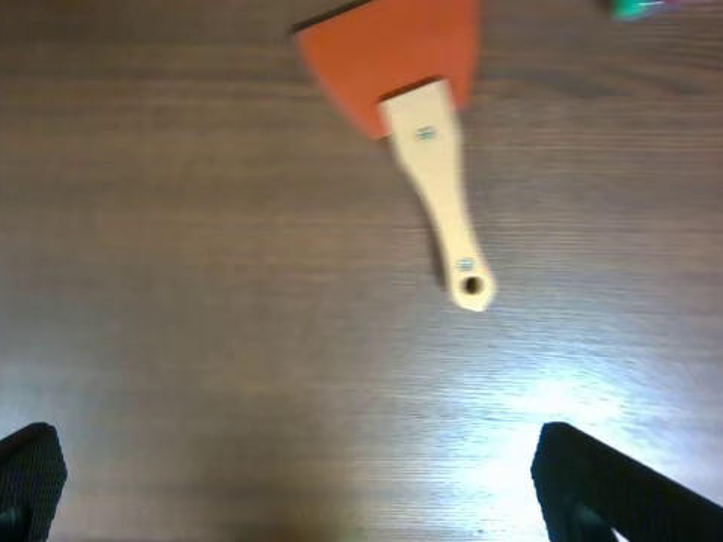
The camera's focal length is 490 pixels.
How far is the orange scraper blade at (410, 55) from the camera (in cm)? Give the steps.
Real size ~ 8.6 cm
Edge pixels: (325, 88), (477, 30)
Size in the image = sqrt((477 - 325)**2 + (88 - 30)**2) = 163 px
Distance from the camera = focal length * real size / size in the image = 490 * 8.6 / 163 = 25.9 cm
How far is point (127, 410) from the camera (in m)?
0.330
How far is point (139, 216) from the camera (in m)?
0.303
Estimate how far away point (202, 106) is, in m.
0.287
